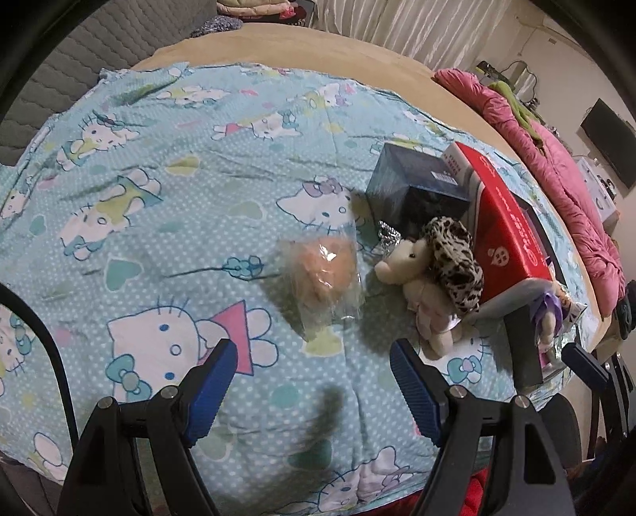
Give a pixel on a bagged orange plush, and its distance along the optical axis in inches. column 322, row 274, 5.6 inches
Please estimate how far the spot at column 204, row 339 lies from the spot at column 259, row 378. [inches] 1.7 inches
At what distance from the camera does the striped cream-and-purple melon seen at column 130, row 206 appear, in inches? I can't spot any striped cream-and-purple melon.
